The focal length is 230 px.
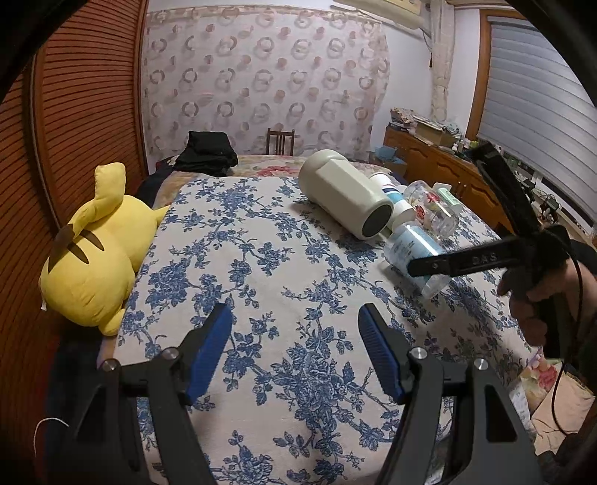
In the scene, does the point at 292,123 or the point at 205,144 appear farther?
the point at 292,123

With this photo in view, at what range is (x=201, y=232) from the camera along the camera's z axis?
28.5 centimetres

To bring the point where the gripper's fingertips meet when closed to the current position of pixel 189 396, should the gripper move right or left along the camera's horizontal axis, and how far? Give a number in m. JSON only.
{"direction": "left", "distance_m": 0.035}

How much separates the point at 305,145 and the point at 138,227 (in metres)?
1.867

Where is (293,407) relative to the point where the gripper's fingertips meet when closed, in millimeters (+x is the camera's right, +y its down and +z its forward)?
(-2, 81, 6)

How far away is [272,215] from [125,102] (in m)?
1.033

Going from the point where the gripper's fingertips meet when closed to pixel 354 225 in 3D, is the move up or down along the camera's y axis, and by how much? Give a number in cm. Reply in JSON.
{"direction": "up", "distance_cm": 6.3}

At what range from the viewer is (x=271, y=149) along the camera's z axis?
6.533ft

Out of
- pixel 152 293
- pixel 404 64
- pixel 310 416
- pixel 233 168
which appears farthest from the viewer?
pixel 404 64

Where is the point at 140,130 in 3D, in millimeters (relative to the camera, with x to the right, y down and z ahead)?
(-808, -606, 860)

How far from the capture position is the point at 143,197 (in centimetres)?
75.3

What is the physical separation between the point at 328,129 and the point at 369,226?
200.9 cm

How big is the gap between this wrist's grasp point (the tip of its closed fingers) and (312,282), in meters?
0.108

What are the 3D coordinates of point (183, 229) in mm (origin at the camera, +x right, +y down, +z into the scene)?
(-155, -25, 286)

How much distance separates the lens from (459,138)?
4.693 ft

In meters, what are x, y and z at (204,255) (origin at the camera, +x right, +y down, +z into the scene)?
(-0.107, 0.009, 0.251)

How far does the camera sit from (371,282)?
246 millimetres

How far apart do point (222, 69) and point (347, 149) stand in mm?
1416

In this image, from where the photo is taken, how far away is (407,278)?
242 millimetres

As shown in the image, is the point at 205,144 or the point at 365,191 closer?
the point at 365,191

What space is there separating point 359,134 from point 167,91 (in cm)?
186.0

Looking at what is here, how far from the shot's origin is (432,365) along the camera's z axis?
0.064 m

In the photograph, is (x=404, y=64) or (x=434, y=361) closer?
(x=434, y=361)

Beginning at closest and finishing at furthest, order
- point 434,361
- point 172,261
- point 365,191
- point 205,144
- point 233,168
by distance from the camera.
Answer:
point 434,361, point 172,261, point 365,191, point 205,144, point 233,168

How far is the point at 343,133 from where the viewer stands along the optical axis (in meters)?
1.992

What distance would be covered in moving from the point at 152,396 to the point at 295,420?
0.391 ft

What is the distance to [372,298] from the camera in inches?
8.97
